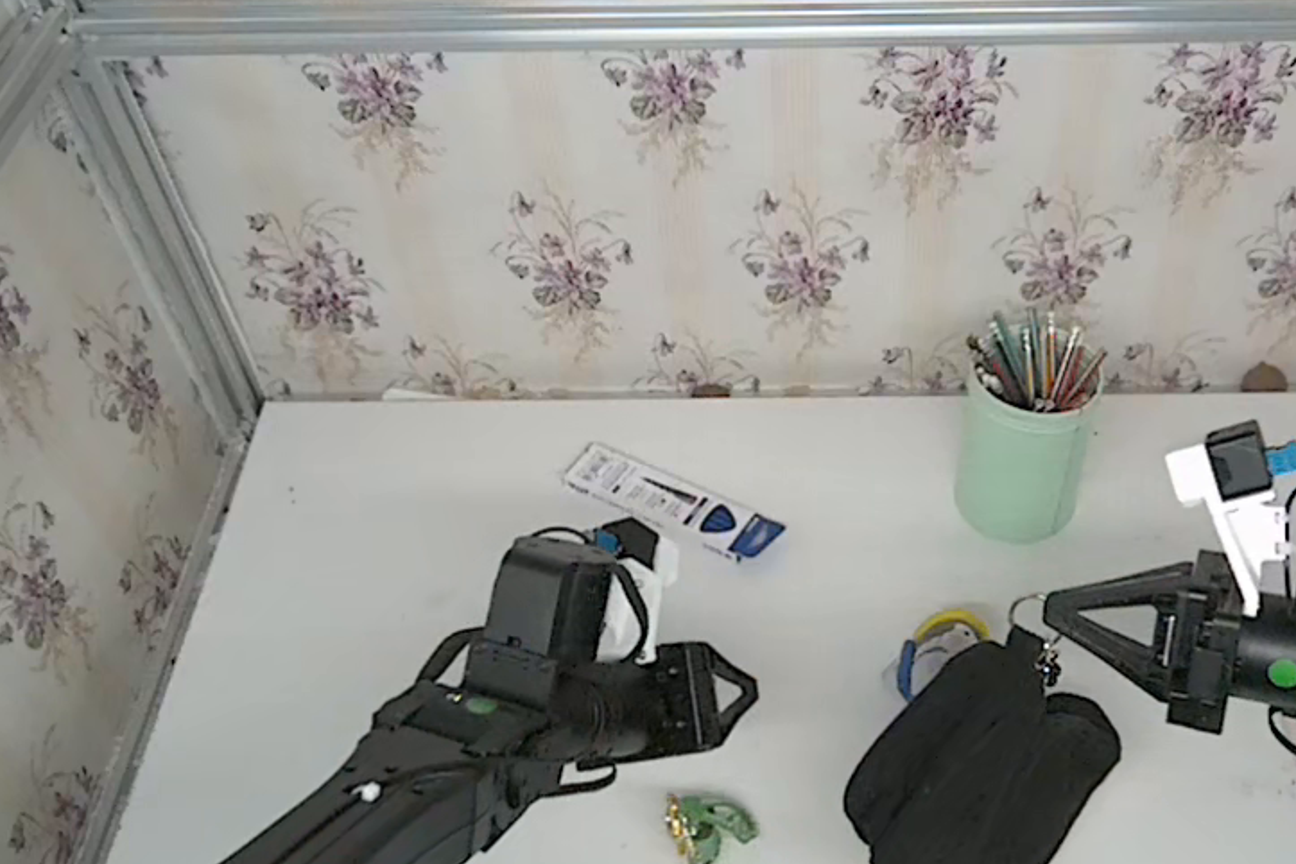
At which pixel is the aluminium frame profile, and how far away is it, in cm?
(85, 20), 95.0 cm
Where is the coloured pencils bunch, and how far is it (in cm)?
(1044, 368), 107.1 cm
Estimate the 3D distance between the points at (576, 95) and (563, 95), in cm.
1.1
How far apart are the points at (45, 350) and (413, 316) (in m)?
0.311
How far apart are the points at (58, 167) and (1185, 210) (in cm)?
90.5
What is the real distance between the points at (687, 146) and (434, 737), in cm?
63.0
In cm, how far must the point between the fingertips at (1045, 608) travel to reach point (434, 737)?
32.3
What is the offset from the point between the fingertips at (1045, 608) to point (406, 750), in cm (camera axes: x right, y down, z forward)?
-31.4, 5.8, -10.6
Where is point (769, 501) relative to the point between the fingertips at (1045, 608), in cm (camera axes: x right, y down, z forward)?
-16.8, -6.3, 42.6
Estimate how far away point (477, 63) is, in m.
1.031
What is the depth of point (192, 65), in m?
1.025
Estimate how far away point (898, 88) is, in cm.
104.9
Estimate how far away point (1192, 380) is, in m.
1.267
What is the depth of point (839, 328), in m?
1.222
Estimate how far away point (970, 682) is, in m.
0.747
